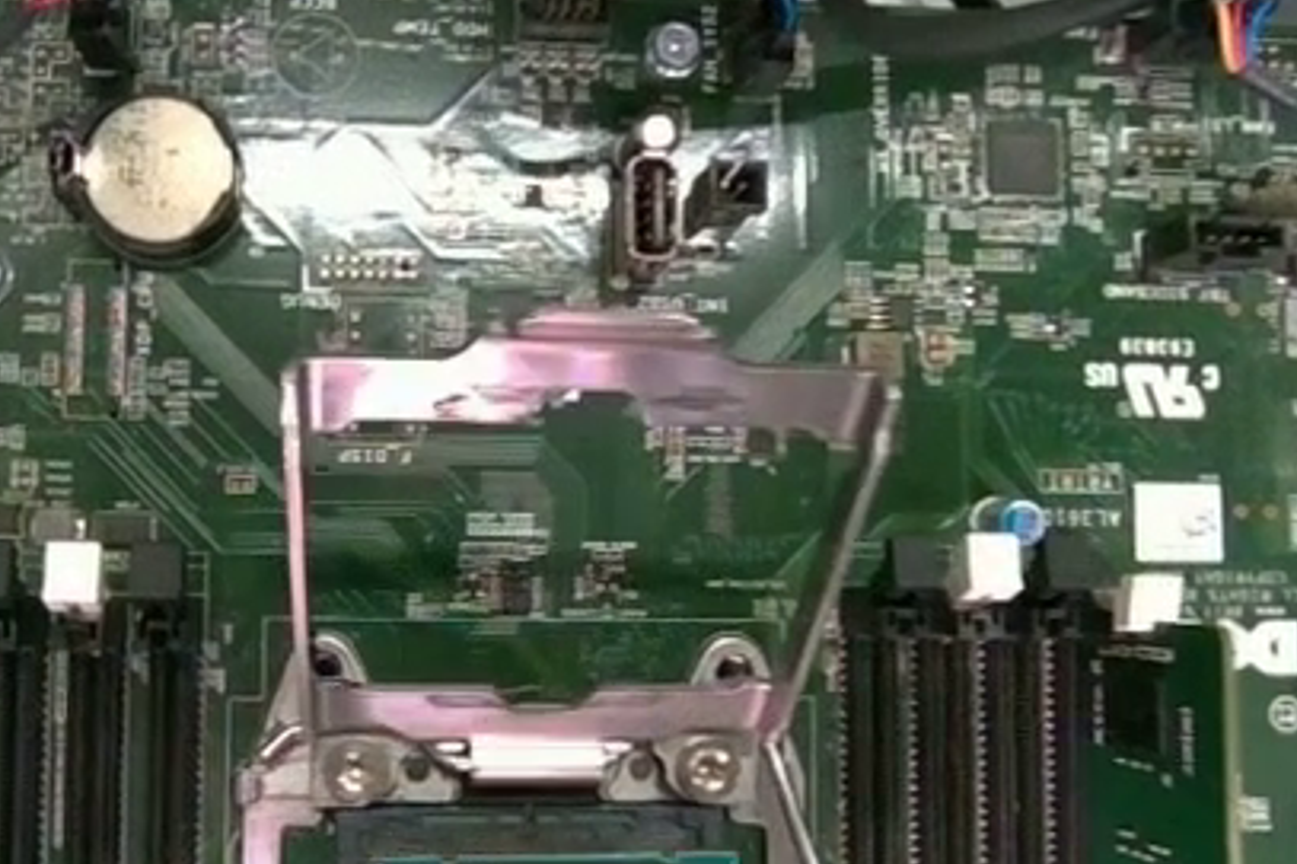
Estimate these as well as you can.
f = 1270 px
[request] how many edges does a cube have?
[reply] twelve edges
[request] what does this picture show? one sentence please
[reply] a close-up from above of a green computer circuit board with a metal socket frame in the middle, a round coin battery at the upper left and long dark slots on both sides.
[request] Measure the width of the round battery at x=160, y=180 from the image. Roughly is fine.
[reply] It measures about 1 in.
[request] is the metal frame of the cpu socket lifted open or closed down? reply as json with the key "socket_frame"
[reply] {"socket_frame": "open"}
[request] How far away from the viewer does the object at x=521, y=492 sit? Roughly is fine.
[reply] Estimated at 7 in.
